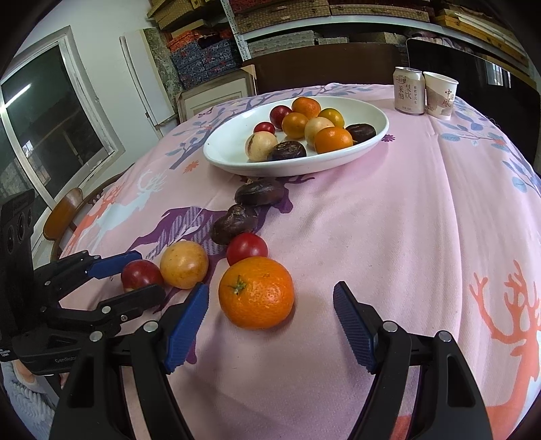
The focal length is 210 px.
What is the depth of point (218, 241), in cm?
16.3
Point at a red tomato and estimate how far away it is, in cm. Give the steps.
Location: (247, 245)
Edge pixels: (226, 251), (264, 242)
Apparent size = √((264 − 226)² + (251 − 242)²) = 39 px
True size ≈ 2.8 cm
Distance from the camera = focal length × true size / apparent size = 210 × 2.8 / 39 = 15.1 cm
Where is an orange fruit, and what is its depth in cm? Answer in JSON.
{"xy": [256, 295], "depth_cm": 10.3}
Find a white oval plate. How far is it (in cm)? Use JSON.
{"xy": [224, 146], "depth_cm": 29.0}
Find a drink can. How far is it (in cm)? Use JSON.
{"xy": [408, 81], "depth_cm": 23.5}
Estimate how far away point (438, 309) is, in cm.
9.4
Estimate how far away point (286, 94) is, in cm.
47.1
